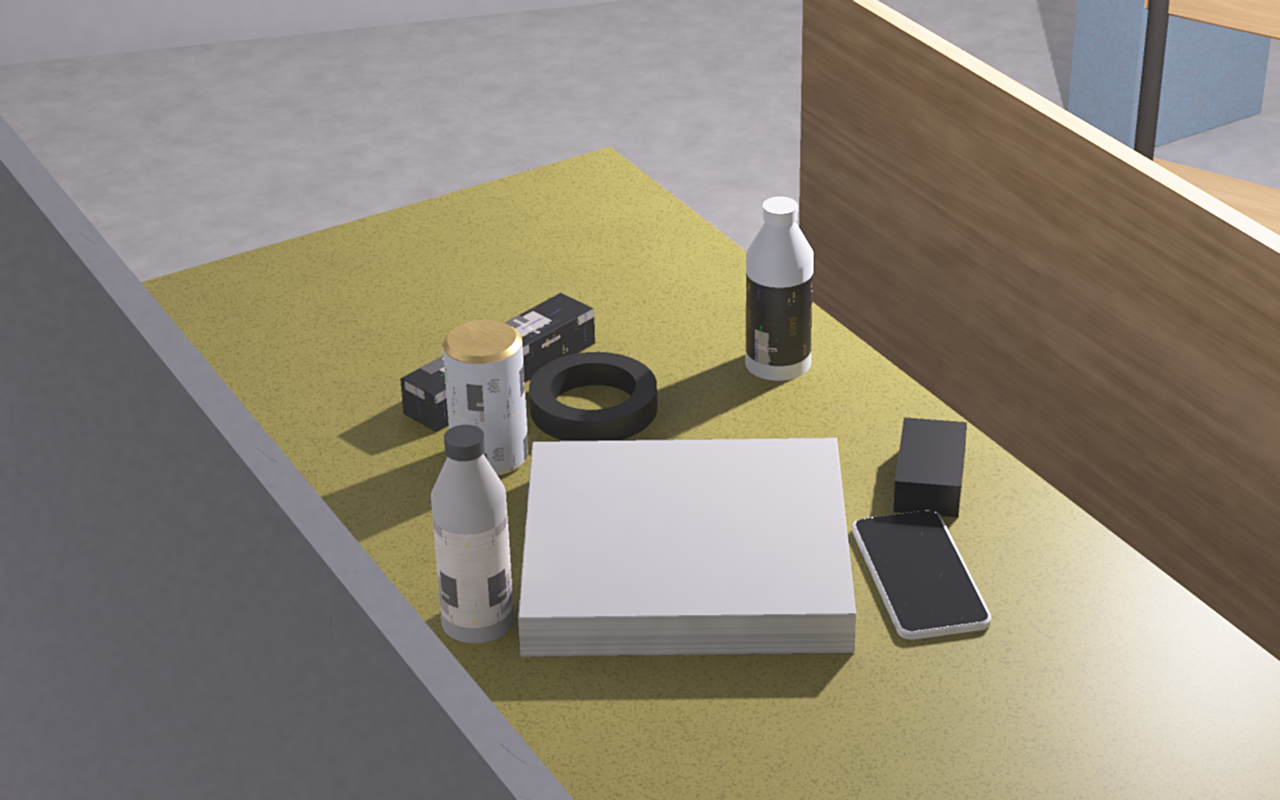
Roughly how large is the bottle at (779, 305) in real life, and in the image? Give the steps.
True size ≈ 17.0 cm
Opposite edges: (779, 197), (779, 380)
Apparent size = 380 - 197 = 183 px
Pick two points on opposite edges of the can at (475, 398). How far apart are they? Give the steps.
True size ≈ 6.4 cm
Opposite edges: (447, 400), (524, 395)
Apparent size = √((524 - 447)² + (400 - 395)²) = 77 px
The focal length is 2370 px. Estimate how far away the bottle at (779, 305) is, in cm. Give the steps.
Depth = focal length · true size / apparent size = 2370 · 17.0 / 183 = 220.2 cm
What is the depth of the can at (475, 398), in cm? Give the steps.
Depth = focal length · true size / apparent size = 2370 · 6.4 / 77 = 197.0 cm
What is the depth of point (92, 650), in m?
1.705
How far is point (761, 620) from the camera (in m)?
1.798
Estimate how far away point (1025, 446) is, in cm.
246.9
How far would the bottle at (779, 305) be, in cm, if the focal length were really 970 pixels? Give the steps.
Depth = focal length · true size / apparent size = 970 · 17.0 / 183 = 90.1 cm
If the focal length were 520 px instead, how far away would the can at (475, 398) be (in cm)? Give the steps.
Depth = focal length · true size / apparent size = 520 · 6.4 / 77 = 43.2 cm
